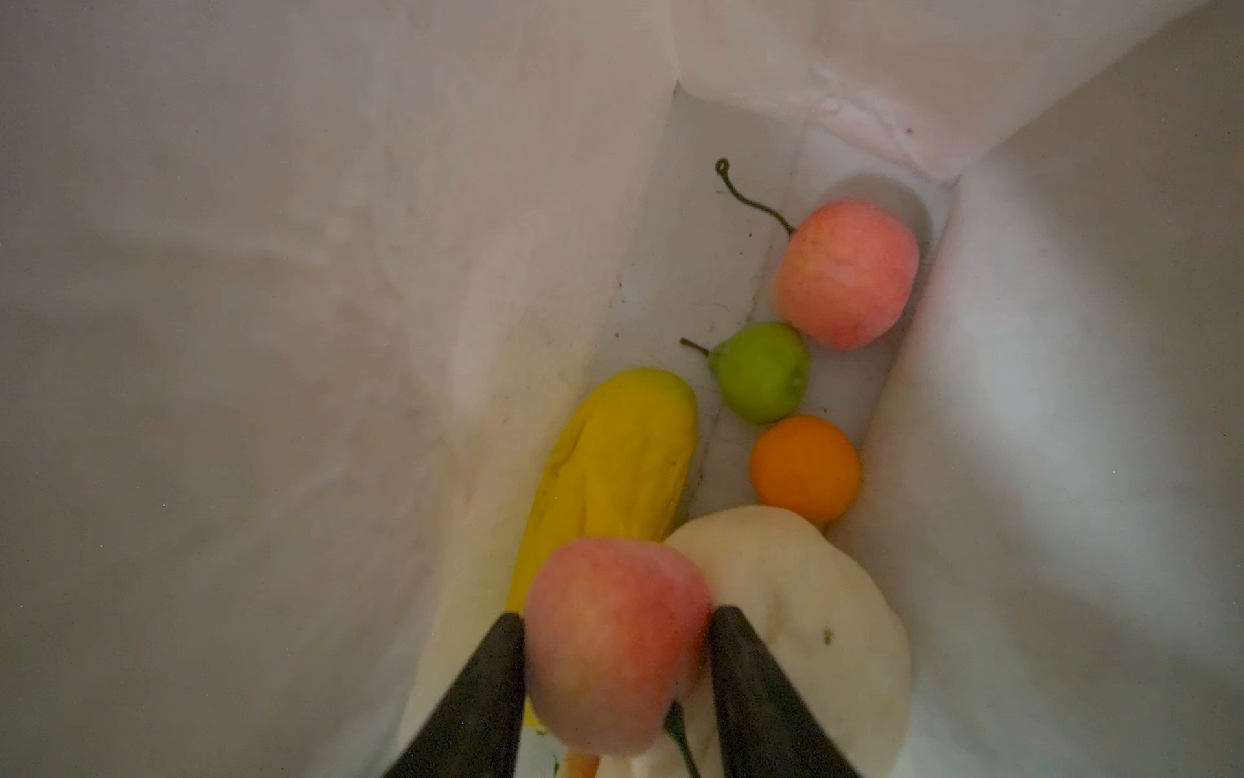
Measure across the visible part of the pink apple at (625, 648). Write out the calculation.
True size: about 3.4 cm
Edge pixels: (525, 645), (703, 651)
Size in the image = sqrt((703 - 525)^2 + (651 - 645)^2) = 178 px
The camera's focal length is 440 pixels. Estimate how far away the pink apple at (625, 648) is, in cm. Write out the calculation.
Depth = focal length * true size / size in the image = 440 * 3.4 / 178 = 8.4 cm
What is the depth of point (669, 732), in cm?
8.3
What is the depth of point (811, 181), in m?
0.156
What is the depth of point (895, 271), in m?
0.128
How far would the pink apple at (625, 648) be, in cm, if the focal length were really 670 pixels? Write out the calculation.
Depth = focal length * true size / size in the image = 670 * 3.4 / 178 = 12.8 cm
